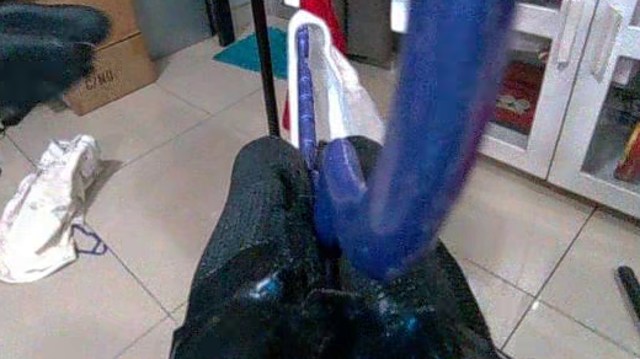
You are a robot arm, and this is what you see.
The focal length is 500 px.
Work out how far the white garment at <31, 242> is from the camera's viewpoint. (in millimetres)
1241 mm.
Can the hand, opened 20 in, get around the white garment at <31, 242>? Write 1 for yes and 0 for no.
1
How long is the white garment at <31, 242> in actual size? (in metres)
0.400 m.
